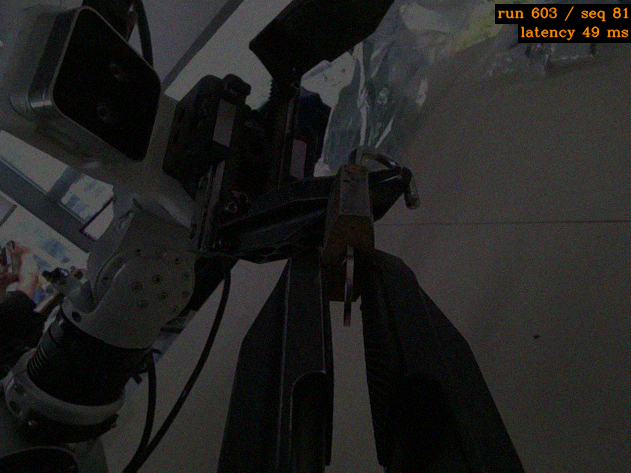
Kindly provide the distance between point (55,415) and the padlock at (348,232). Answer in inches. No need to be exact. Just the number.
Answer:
9
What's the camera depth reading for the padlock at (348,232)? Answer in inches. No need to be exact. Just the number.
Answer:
3
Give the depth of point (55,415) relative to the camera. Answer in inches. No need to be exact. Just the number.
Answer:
8
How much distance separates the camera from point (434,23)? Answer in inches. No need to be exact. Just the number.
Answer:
20
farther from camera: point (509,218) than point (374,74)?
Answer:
nope
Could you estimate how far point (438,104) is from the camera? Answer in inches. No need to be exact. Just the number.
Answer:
20
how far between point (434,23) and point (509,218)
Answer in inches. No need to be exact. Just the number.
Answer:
14
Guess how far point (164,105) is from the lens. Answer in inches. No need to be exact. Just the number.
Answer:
6
